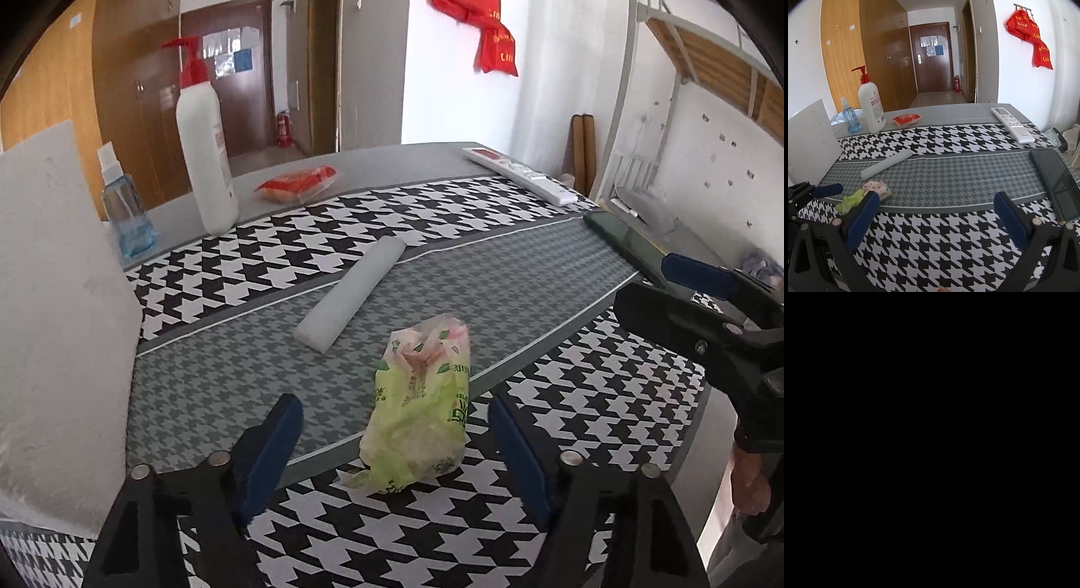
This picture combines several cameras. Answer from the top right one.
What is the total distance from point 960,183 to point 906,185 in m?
0.086

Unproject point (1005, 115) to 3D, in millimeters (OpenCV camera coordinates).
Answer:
(197, -85, 340)

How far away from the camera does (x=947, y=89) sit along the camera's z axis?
361.7 centimetres

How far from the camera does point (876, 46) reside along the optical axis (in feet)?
4.049

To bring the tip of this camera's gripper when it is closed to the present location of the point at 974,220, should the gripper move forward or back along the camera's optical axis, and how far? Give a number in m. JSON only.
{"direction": "forward", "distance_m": 0.024}

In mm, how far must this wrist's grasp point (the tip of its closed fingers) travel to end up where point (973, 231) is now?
76

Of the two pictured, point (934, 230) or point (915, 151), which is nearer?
point (934, 230)

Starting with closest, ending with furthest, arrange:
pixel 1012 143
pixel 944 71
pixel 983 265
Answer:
pixel 983 265
pixel 1012 143
pixel 944 71

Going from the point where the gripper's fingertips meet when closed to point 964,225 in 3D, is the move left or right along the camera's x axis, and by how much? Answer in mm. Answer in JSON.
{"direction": "right", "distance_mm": 34}

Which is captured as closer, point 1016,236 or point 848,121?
point 1016,236

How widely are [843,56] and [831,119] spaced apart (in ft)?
2.484

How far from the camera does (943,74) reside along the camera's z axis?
132.77 inches

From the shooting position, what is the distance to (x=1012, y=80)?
3.390 feet

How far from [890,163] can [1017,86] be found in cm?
134.7

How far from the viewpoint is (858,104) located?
4.461ft

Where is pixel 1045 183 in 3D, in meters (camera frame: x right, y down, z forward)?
(0.180, 0.059, 0.161)

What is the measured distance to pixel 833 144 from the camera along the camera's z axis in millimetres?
283

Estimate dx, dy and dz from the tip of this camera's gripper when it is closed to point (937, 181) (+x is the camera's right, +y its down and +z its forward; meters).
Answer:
(0.002, 0.013, 0.086)

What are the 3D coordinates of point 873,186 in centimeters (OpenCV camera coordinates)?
(-8.9, 5.8, 18.0)

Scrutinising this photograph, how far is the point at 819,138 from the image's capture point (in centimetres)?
23.2

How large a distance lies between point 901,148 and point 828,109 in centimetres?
156.3

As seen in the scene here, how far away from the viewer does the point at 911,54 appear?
3024 mm

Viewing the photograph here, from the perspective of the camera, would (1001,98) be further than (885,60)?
No

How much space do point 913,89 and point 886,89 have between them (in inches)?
67.28

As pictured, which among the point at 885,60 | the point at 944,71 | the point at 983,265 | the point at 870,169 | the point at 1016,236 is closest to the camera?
the point at 1016,236

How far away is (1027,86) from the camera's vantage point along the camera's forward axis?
3.402 feet

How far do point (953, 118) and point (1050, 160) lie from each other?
11.17 inches
